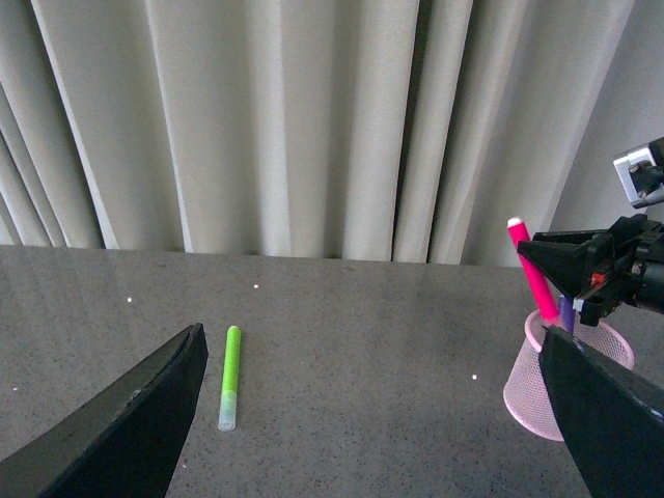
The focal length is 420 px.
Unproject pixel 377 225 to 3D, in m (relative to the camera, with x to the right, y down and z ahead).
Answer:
(0.069, -0.045, 0.635)

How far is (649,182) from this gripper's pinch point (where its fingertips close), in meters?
0.296

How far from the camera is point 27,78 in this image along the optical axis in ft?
1.666

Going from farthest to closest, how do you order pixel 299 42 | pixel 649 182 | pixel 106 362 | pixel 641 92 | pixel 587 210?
pixel 587 210
pixel 641 92
pixel 299 42
pixel 106 362
pixel 649 182

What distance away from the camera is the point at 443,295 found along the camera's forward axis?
1.952 ft

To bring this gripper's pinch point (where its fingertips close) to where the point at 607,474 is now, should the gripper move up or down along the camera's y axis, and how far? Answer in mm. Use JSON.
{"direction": "down", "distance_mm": 21}

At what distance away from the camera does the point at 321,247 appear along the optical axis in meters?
0.673

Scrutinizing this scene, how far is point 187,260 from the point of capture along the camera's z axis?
2.104 feet

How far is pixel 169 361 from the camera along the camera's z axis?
82 millimetres

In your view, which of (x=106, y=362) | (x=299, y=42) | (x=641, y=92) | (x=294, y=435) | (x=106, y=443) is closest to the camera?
(x=106, y=443)

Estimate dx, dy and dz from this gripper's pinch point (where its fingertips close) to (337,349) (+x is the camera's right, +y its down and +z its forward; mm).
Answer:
(-2, 90, 388)

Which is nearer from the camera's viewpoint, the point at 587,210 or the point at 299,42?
the point at 299,42

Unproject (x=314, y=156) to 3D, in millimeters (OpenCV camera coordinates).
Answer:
(-24, -139, 582)

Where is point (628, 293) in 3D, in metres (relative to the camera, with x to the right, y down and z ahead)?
(0.214, 0.028, 0.297)

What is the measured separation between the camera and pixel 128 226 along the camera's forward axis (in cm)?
64.3

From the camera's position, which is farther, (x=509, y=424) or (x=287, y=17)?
(x=287, y=17)

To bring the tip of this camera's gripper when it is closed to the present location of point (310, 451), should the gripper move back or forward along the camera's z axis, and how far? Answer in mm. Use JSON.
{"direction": "forward", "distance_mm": 273}

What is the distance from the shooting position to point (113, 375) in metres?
0.440

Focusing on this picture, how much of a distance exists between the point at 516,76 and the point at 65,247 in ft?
2.342

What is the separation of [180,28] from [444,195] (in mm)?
411

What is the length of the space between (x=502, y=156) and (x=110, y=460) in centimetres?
64.5

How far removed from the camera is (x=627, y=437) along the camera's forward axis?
7.4 cm

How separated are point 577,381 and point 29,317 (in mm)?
609

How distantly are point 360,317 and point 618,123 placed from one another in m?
0.448

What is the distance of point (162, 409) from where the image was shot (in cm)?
7.9

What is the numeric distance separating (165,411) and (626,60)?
674 millimetres
